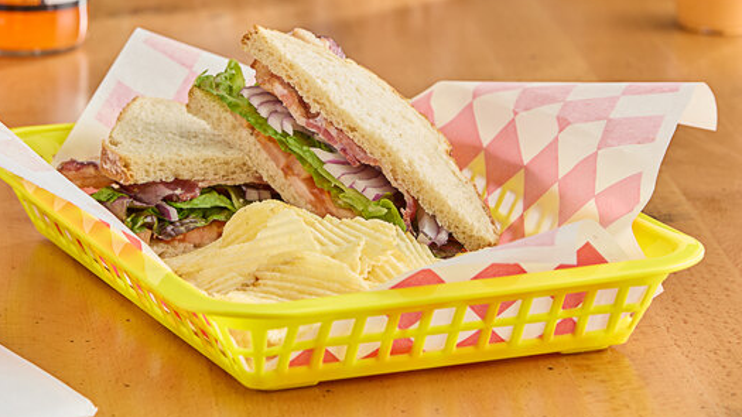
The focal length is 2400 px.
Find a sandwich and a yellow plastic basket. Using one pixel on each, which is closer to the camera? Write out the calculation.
Sandwich: pixel (341, 140), depth ~ 106.8 cm
Yellow plastic basket: pixel (369, 317), depth ~ 92.7 cm
Depths: 92.7 < 106.8
Closer to the camera: yellow plastic basket
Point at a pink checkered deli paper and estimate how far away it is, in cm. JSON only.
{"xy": [489, 130], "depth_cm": 113.3}
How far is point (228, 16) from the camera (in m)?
1.54
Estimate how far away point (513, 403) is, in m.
0.94
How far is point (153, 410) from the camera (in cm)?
93.2
